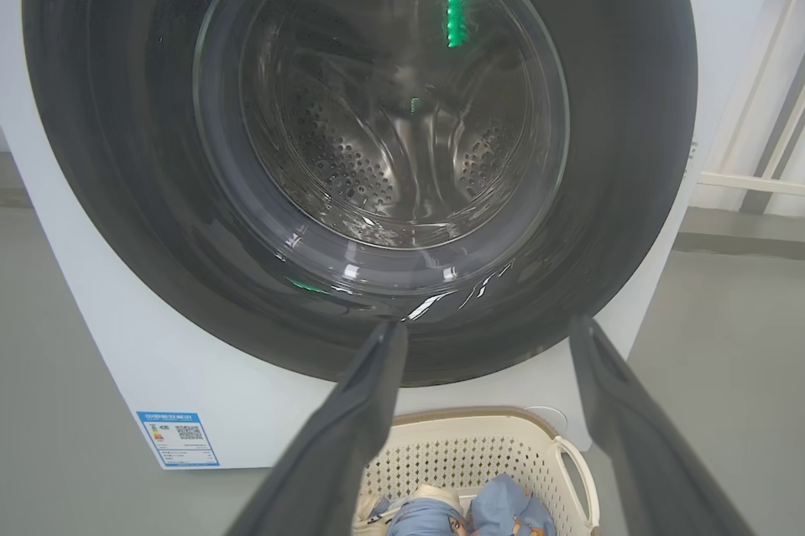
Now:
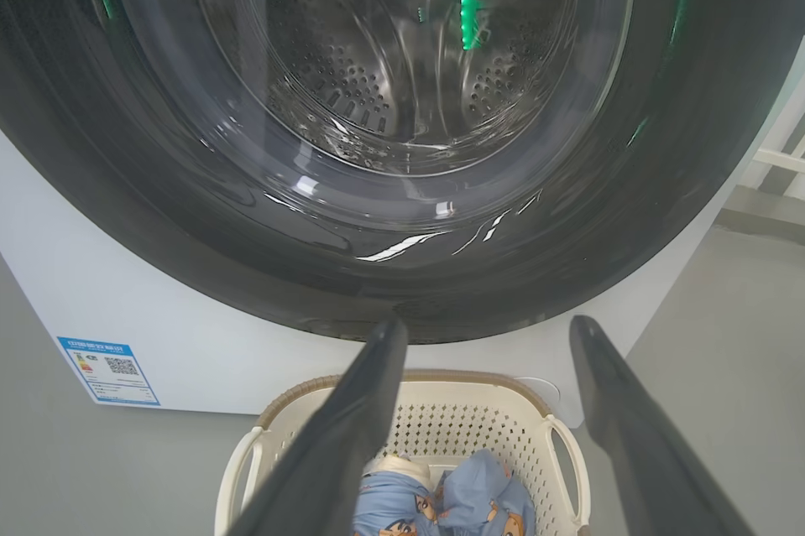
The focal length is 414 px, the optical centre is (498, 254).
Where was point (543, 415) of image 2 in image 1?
[552, 437]
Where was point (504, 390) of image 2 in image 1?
[515, 419]
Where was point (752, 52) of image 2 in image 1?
[658, 139]
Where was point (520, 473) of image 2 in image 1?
[538, 494]
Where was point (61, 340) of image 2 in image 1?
[139, 414]
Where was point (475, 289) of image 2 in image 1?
[480, 334]
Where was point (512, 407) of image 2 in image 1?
[525, 434]
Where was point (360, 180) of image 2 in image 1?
[384, 258]
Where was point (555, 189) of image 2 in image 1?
[533, 248]
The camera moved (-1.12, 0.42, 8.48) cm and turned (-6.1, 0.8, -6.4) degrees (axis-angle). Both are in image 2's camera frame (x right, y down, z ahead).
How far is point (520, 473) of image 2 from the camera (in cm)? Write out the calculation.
Match in image 1: (538, 494)
Lens distortion: small
With the camera's turn undone = (538, 494) rotated by (6.1, -0.8, 6.4) degrees = (507, 441)
Disparity in y = 441 − 473 = -32 px
Pixels from centre = 441 − 254 = 187 px
Depth = (focal length × move down − pixels from centre × move ahead) ÷ disparity = (414 × 0.42 − 187 × 8.48) ÷ (-32) = (173.88 − 1585.76) ÷ (-32) = -1411.88 ÷ (-32) = 44.1 cm
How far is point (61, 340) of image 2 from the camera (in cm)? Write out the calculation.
Match in image 1: (139, 414)
Lens distortion: too large to triangulate
Depth by eye ≈ 36.4 cm
